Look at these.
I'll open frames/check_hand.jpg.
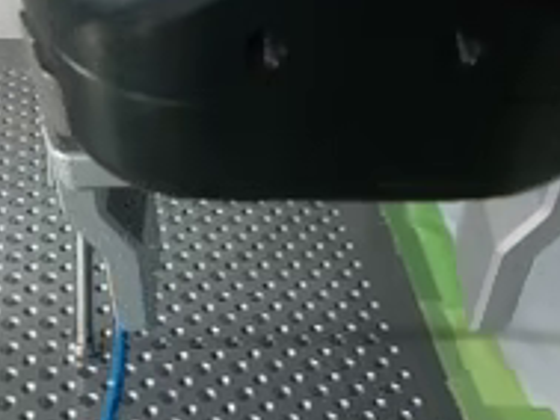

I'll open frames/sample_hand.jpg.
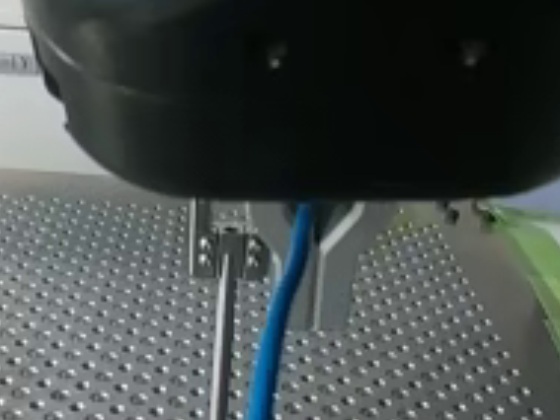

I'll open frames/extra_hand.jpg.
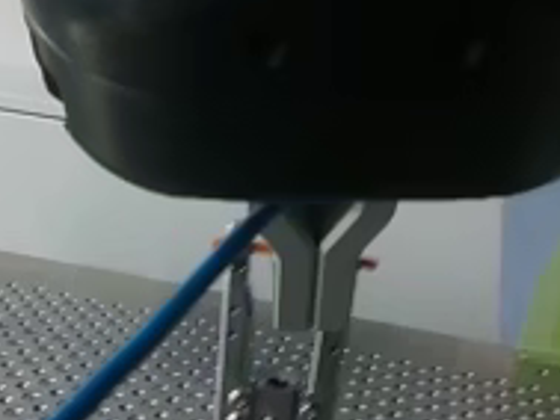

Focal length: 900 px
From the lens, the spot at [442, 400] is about 53 cm away.
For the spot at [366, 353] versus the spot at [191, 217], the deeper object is the spot at [191, 217].
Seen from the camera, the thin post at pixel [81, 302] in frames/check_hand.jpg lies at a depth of 45 cm.
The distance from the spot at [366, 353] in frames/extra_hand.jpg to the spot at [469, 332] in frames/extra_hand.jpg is 54 cm.
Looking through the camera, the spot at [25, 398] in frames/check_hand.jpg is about 44 cm away.
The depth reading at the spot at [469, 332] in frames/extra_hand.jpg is 109 cm.
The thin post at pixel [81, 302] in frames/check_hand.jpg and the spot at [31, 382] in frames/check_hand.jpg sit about 5 cm from each other.
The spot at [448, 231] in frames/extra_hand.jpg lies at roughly 107 cm from the camera.
